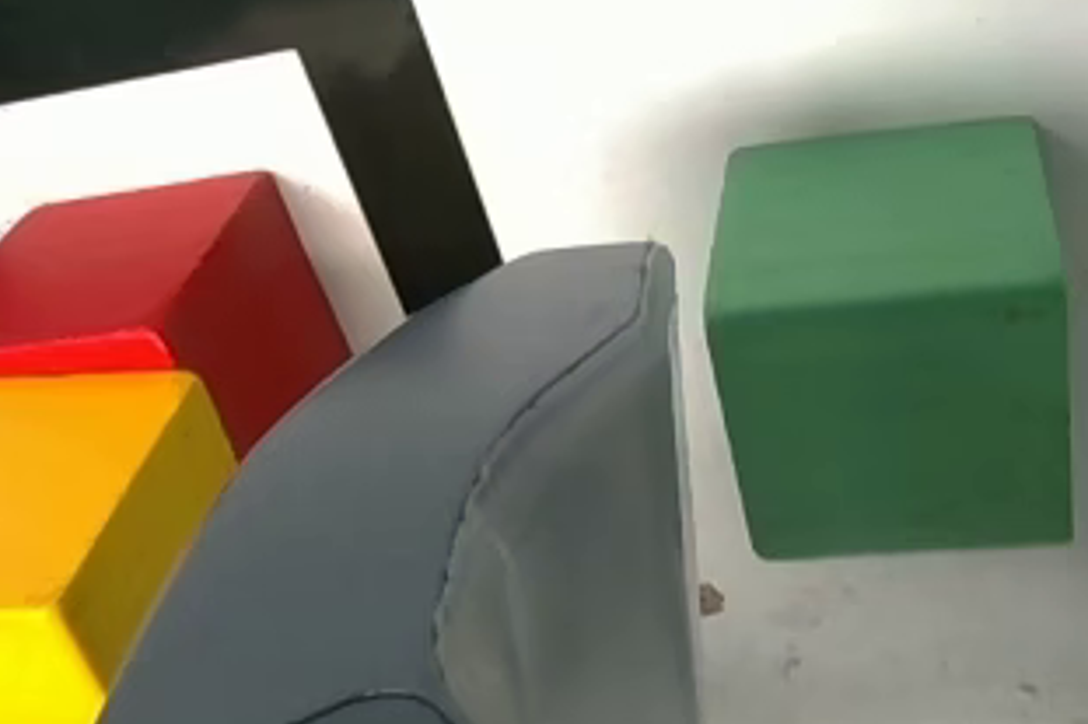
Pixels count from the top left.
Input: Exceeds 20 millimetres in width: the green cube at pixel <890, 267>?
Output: yes
